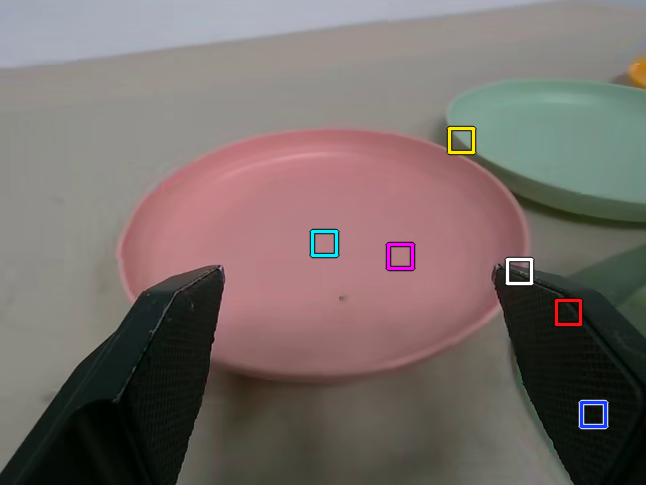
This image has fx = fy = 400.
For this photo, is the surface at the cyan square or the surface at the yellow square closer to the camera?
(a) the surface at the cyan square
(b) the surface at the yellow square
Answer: (a) the surface at the cyan square
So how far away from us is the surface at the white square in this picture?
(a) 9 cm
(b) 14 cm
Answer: (a) 9 cm
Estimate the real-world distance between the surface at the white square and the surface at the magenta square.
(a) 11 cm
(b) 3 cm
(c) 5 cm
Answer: (a) 11 cm
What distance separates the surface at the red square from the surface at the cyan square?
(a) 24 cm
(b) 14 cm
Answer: (b) 14 cm
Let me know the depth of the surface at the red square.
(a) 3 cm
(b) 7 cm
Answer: (b) 7 cm
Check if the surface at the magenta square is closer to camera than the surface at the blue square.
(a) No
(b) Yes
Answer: (a) No
